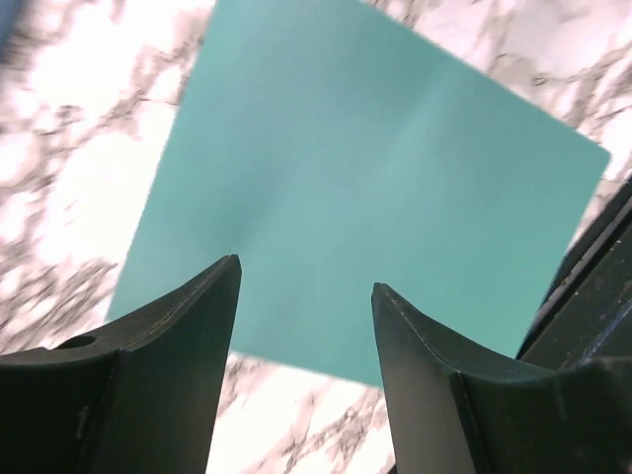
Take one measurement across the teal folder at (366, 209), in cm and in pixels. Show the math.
Actual size ≈ 24.4 cm
Edges: (310, 368), (426, 40)
Apparent size = √((426 − 310)² + (368 − 40)²) = 348 px
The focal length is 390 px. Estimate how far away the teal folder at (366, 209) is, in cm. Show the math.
Distance from the camera = focal length × actual size / apparent size = 390 × 24.4 / 348 = 27.3 cm
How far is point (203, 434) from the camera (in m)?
0.107
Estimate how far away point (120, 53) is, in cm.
21.0
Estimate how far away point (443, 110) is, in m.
0.260
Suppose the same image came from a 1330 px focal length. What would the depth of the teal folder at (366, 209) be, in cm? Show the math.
Distance from the camera = focal length × actual size / apparent size = 1330 × 24.4 / 348 = 93.3 cm
